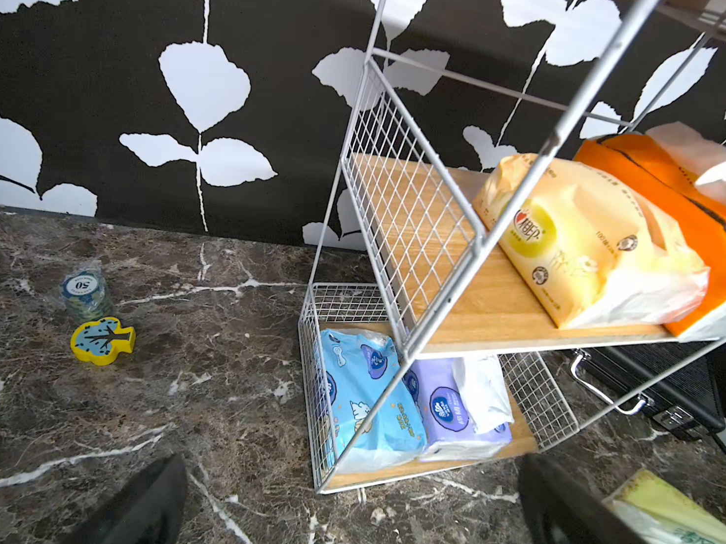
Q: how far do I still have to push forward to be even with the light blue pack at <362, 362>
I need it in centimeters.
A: about 23 cm
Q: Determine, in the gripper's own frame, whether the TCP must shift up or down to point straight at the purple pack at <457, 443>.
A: down
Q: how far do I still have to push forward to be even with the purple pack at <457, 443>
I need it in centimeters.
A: about 17 cm
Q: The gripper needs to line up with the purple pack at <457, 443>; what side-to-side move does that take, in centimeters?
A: right: 10 cm
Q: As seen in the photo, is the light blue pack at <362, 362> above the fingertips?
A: yes
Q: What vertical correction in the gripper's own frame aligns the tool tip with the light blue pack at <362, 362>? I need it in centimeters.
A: down: 15 cm
